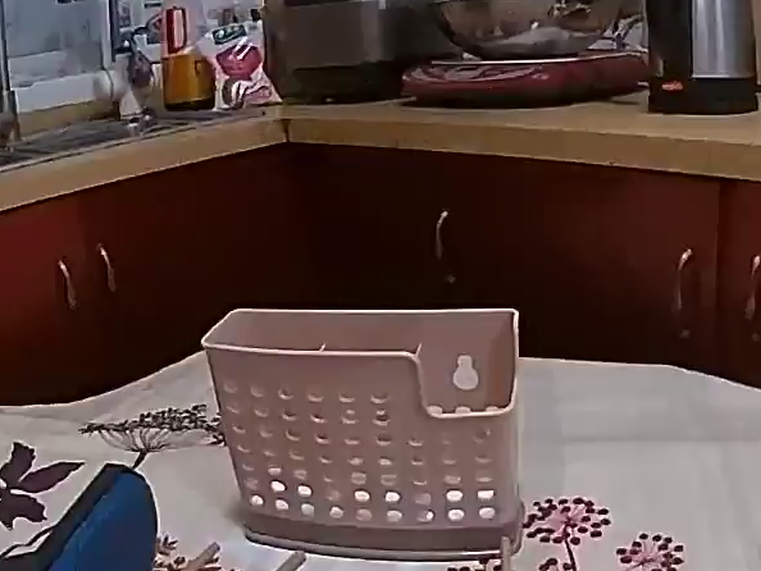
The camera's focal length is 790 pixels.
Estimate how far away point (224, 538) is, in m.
0.493
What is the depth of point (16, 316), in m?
0.895
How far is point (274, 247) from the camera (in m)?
1.244
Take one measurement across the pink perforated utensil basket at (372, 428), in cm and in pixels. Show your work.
Physical span ≈ 15.8 cm
Opposite edges: (362, 311), (362, 556)
Span in pixels = 556 - 311 = 245 px
